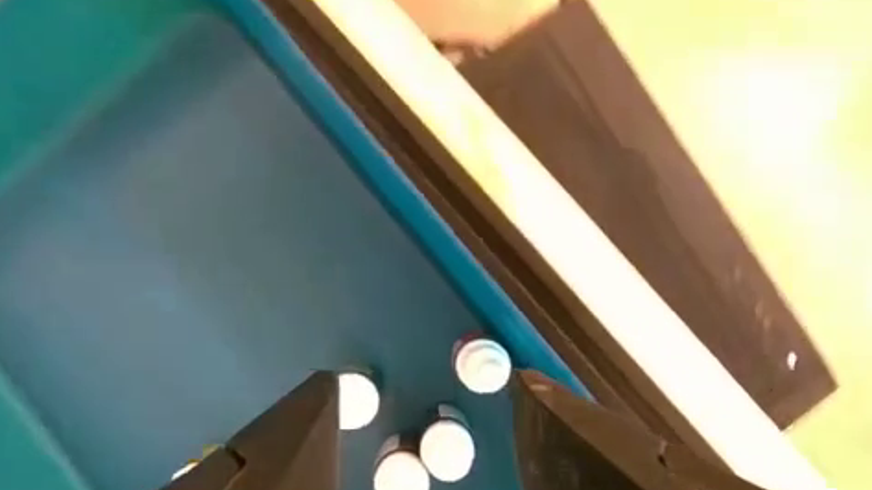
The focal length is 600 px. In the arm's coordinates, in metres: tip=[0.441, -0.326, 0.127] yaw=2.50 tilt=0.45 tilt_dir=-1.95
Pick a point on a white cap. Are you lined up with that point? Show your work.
White cap: at (482, 356)
Going straight down, the gripper lands at: (441, 362)
Offset right in the picture ≈ 0.013 m
Offset up in the picture ≈ 0.004 m
Picture right, in the arm's axes = (cos(yaw), sin(yaw)) = (cos(2.50), sin(2.50)) = (-0.801, 0.598)
Picture up, in the arm's axes = (-sin(yaw), cos(yaw)) = (-0.598, -0.801)
Move = offset right * picture right + offset up * picture up = 0.013 * (-0.801, 0.598) + 0.004 * (-0.598, -0.801) = (-0.013, 0.005) m
Target = tip + move = (0.441, -0.326) + (-0.013, 0.005) = (0.428, -0.321) m
Distance to move = sqrt((-0.013)^2 + 0.005^2) = 0.014 m
Lined up (within 0.02 m)? 0.014 < 0.02, so yes
